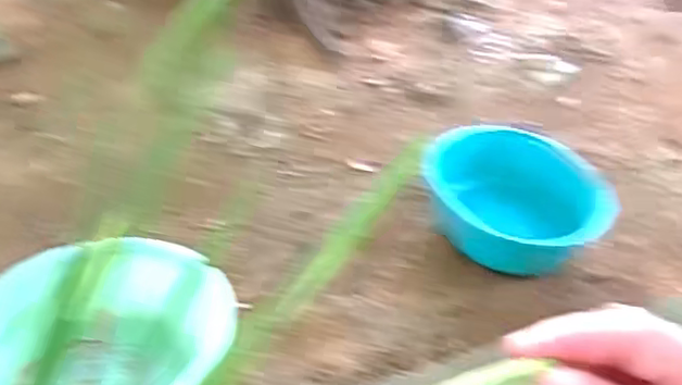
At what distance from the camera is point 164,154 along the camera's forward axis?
71.65 inches

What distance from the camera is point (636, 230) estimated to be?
124.6 centimetres

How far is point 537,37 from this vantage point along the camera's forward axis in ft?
6.56

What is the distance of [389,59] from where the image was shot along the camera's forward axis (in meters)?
1.74

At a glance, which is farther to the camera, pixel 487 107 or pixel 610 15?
pixel 610 15

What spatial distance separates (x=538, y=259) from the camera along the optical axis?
111.6 centimetres

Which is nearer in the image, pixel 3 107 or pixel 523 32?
pixel 3 107

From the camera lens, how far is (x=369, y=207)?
122.7 cm

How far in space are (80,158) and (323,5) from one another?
75.2 cm

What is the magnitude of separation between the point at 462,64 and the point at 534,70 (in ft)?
0.60

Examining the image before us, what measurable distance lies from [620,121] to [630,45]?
53.3 centimetres

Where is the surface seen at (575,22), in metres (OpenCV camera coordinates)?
(0.717, -0.521, 2.126)

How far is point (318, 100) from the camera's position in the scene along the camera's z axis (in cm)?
157.2

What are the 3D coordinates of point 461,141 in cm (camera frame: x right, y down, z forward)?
(22.3, -9.4, 129.2)

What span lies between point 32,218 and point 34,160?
141mm

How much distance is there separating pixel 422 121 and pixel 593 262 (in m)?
0.56

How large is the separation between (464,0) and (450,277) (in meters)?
1.23

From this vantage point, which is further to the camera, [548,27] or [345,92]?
[548,27]

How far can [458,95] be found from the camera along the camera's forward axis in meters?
1.63

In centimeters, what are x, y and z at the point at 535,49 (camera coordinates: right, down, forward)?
(52.8, -38.7, 187.8)

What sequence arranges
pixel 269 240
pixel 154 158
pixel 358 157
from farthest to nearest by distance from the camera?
pixel 154 158
pixel 358 157
pixel 269 240

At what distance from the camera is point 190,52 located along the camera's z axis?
1899 mm

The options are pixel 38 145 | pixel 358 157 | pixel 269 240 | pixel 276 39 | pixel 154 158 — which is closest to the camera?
pixel 269 240
